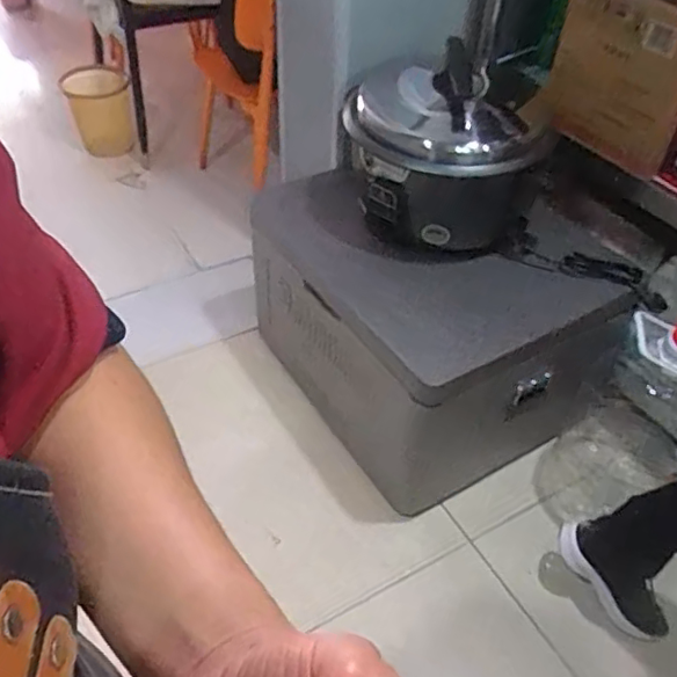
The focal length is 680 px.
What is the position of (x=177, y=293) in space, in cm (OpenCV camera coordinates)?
(-42.6, -11.8, 180.5)

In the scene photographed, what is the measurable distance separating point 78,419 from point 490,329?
3.715ft

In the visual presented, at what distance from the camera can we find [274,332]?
1587 mm

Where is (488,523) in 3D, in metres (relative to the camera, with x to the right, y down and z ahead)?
(0.320, 0.394, 1.450)

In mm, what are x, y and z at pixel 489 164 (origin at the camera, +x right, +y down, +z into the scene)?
(280, -322, 1258)

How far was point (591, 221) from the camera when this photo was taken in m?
1.606

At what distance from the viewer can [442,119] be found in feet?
4.195

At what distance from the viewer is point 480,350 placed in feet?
4.369

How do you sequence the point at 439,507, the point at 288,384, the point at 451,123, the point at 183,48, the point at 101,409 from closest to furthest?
1. the point at 101,409
2. the point at 451,123
3. the point at 439,507
4. the point at 288,384
5. the point at 183,48

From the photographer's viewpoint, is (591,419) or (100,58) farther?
(100,58)

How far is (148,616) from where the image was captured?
0.264 m

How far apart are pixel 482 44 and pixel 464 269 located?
1.571 ft

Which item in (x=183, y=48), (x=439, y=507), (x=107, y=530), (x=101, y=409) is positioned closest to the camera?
(x=107, y=530)

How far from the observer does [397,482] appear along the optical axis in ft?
4.935

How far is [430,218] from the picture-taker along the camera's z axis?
1.328 meters

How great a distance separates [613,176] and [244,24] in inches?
37.53

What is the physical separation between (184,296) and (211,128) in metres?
0.617

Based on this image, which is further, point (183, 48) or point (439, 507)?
point (183, 48)

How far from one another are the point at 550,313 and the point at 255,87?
1.036 meters

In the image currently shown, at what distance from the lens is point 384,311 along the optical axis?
1.392 metres

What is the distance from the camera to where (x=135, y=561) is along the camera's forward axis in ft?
0.911

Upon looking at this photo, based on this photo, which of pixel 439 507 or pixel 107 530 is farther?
pixel 439 507

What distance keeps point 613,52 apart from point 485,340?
63.4 centimetres
